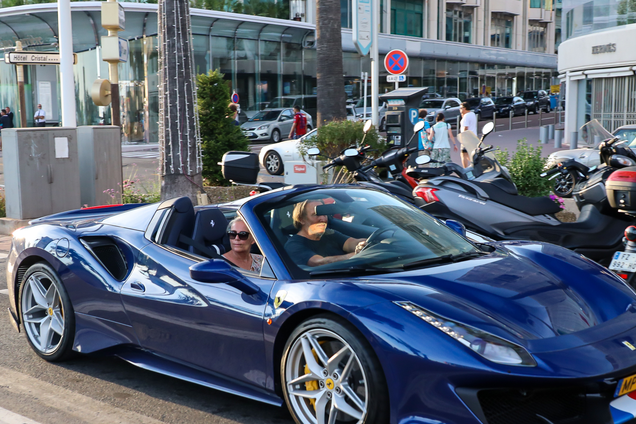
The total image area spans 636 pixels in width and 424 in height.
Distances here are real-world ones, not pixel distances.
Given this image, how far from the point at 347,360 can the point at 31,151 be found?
9487 mm

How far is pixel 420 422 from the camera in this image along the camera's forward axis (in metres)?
3.96

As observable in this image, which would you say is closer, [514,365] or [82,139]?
[514,365]

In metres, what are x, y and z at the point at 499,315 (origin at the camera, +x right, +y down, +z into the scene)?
(0.85, 0.49, 4.20)

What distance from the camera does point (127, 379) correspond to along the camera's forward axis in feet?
19.2

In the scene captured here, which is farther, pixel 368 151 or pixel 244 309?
pixel 368 151

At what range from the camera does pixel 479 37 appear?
7143 centimetres

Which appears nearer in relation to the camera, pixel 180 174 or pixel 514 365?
pixel 514 365

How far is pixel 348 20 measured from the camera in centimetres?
5546

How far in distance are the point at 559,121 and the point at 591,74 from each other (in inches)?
477

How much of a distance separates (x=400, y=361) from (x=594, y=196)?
13.6 ft

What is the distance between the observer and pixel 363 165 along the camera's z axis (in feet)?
35.0

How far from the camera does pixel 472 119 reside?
21.4m

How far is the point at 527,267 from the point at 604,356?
90 cm

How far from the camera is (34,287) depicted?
245 inches

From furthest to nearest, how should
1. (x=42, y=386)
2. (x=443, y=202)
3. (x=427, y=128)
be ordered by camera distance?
(x=427, y=128) → (x=443, y=202) → (x=42, y=386)

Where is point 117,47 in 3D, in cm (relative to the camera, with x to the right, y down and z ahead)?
(-333, -272, 1514)

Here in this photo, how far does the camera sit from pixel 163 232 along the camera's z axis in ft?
18.1

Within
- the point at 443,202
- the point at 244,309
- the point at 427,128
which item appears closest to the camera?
the point at 244,309

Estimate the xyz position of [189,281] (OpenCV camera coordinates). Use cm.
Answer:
(-73, 39, 509)

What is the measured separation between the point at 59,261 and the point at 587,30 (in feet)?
88.3

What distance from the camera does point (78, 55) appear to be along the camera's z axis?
1636 inches

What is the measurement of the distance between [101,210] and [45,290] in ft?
2.42
